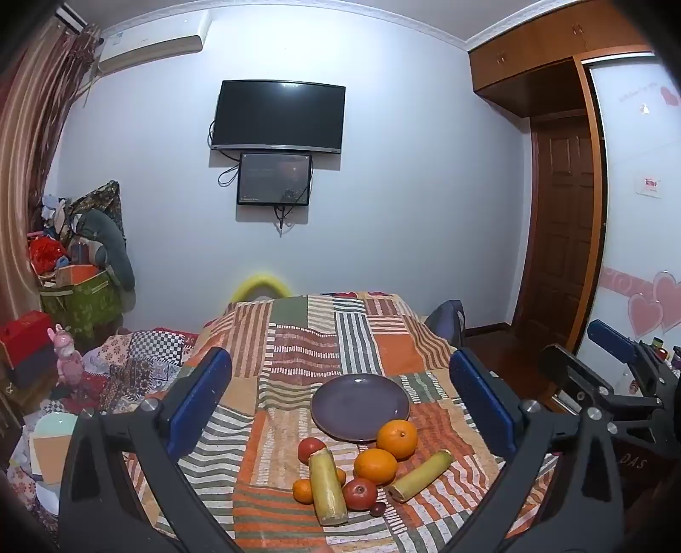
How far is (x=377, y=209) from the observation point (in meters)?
1.545

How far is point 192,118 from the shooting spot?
1.131 meters

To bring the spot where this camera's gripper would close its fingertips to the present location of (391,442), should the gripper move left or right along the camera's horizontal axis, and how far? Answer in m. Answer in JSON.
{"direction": "right", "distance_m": 0.076}

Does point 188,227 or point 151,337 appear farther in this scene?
point 188,227

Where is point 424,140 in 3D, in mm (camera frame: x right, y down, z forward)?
(544, -887, 1507)

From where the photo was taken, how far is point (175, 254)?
1300 millimetres

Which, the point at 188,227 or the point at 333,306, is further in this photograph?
the point at 188,227

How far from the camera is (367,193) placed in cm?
150.6

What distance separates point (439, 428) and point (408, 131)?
1.631 m

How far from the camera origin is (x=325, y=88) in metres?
1.221

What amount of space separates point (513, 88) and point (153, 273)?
2.724m

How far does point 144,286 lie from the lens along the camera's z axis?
50.38 inches

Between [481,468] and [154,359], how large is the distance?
972 millimetres

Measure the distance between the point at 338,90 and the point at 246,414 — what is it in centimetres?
156.7

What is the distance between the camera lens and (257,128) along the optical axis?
119.2 cm

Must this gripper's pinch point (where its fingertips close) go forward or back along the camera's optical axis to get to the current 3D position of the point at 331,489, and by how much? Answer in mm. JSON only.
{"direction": "forward", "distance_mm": 111}

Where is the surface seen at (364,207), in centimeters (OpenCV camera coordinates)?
(13.4, -40.0, 152.3)

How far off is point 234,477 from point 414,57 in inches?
87.81

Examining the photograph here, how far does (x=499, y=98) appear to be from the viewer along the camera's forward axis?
1.455 m

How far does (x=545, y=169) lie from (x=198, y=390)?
2492 millimetres

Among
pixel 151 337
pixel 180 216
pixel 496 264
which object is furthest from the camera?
pixel 496 264

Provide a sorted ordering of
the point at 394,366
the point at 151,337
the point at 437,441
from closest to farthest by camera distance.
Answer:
1. the point at 437,441
2. the point at 394,366
3. the point at 151,337

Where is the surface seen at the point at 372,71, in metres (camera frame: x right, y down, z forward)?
(0.200, -1.313, 1.309)

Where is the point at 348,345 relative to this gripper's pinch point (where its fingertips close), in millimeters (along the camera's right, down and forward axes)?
(20, 158, 570)

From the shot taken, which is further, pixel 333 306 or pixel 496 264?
pixel 496 264

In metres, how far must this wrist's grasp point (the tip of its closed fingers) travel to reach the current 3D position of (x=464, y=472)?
0.357

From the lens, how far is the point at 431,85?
1416mm
